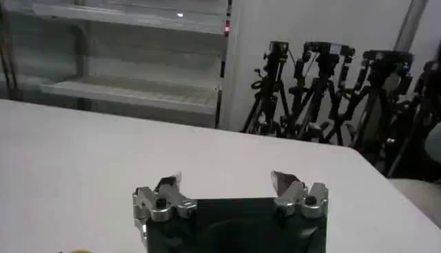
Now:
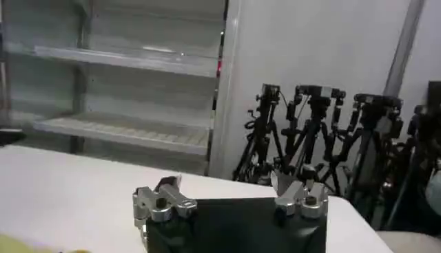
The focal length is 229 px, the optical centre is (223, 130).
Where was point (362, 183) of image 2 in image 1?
[366, 139]
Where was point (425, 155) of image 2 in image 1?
[430, 111]
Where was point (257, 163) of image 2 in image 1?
[264, 122]
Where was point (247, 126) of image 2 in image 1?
[253, 86]
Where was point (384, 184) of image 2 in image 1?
[388, 140]
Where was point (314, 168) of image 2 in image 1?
[319, 127]
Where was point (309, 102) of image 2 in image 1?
[317, 59]
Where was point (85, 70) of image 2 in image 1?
[85, 30]
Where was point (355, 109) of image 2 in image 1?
[363, 67]
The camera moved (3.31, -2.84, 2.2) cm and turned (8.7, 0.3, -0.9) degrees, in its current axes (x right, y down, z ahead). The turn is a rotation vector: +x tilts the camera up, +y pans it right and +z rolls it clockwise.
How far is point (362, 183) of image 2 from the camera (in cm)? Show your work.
In image 1: (366, 139)
Lens distortion: small
Without the rotation = (366, 139) rotated by (-8.7, -0.3, 0.9) degrees = (367, 177)
Disparity in y = 177 - 183 = -6 px, too small to triangulate
Depth by eye ≈ 111.5 cm
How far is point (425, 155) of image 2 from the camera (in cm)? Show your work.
In image 1: (430, 111)
Lens distortion: small
Without the rotation = (430, 111) rotated by (-8.7, -0.3, 0.9) degrees = (428, 149)
Disparity in y = 149 - 155 = -6 px, too small to triangulate
Depth by eye ≈ 110.0 cm
